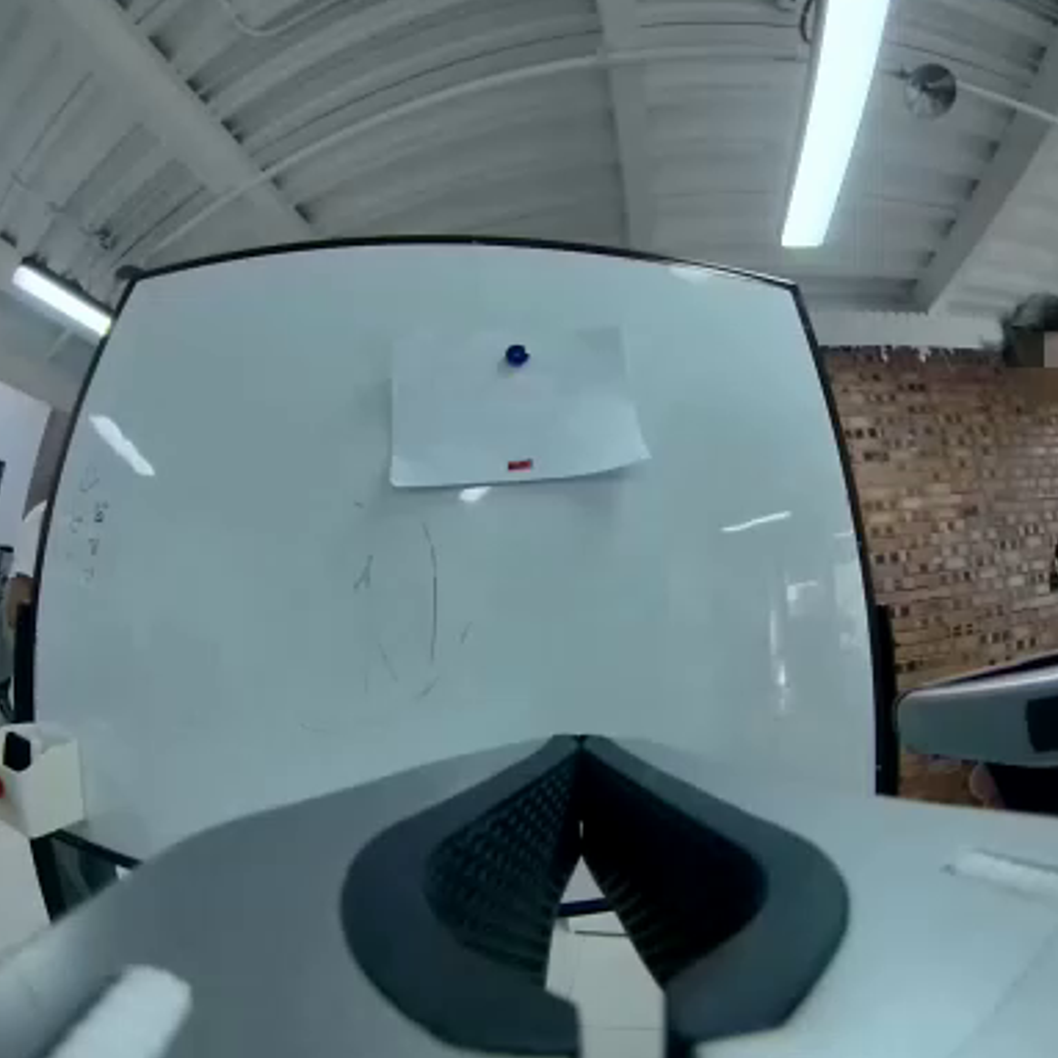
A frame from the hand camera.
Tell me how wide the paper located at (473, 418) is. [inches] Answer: Somewhere near 11.3 inches.
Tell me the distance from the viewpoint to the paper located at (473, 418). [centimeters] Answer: It's 46.3 centimeters away.
